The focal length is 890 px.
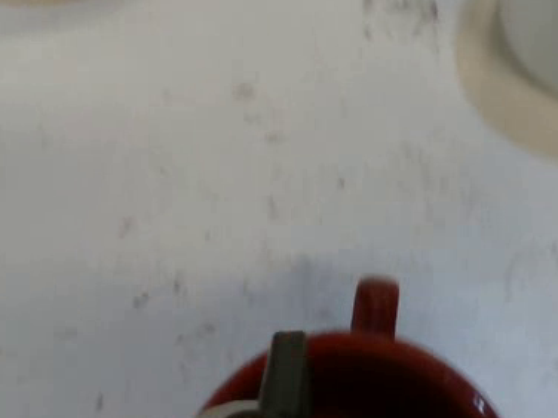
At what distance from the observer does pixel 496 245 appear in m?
0.352

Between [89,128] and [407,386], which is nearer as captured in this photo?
[407,386]

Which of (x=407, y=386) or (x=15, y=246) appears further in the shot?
(x=15, y=246)

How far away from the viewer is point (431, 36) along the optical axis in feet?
1.281

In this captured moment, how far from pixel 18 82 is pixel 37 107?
16mm

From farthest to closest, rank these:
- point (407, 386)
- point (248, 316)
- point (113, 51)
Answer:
point (113, 51), point (248, 316), point (407, 386)

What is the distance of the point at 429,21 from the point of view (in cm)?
39.3

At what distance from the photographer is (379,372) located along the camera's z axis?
0.910 ft

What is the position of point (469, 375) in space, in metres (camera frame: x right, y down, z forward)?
(0.072, 0.063, 0.336)

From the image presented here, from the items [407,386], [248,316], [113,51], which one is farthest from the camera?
[113,51]

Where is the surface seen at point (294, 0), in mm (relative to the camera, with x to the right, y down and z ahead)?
(7, -94, 405)

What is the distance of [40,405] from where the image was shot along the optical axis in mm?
349

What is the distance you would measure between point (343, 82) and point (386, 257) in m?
0.082

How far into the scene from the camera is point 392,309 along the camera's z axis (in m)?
0.302

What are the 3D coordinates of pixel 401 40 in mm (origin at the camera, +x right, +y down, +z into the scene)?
(54, -74, 391)

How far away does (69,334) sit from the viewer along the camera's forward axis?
35.8 cm

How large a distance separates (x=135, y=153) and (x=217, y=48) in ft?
0.198

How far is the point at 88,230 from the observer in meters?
0.373

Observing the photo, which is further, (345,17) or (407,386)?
(345,17)

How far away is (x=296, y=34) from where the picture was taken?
1.305 ft

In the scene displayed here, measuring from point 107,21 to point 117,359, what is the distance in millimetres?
155

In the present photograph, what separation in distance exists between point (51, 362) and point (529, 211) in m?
0.196

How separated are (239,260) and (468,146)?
10.6 centimetres
